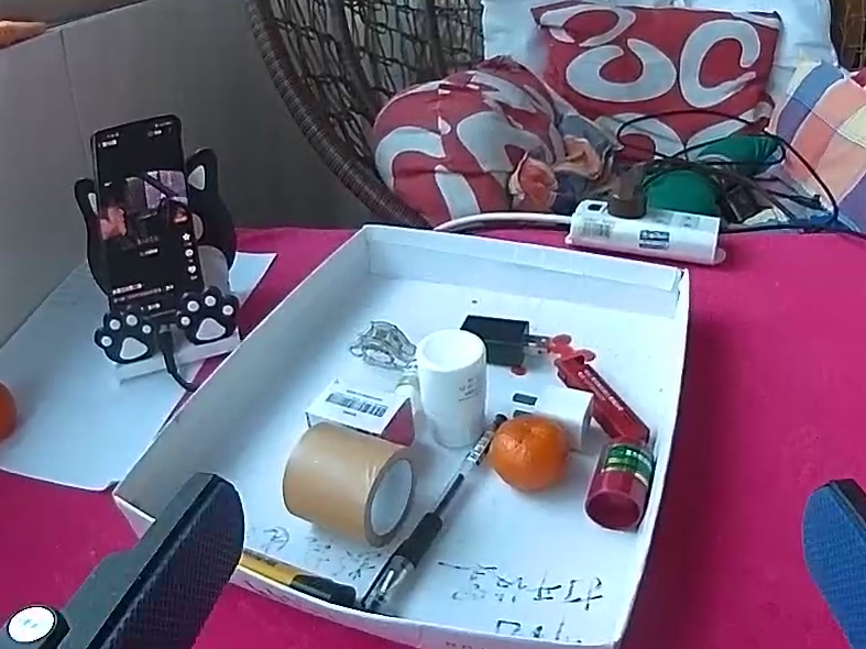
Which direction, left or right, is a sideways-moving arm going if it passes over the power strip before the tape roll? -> left
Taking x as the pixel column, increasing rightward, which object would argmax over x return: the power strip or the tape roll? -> the power strip
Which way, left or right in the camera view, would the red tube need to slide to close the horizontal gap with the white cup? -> left
